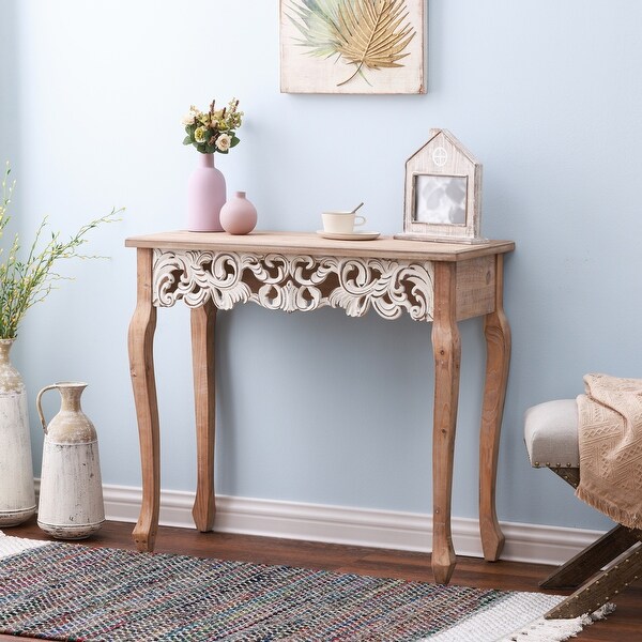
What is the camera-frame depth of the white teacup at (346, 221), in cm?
521.1
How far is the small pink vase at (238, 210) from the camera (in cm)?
542.4
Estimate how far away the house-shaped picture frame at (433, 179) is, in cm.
517.3
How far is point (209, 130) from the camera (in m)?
5.601
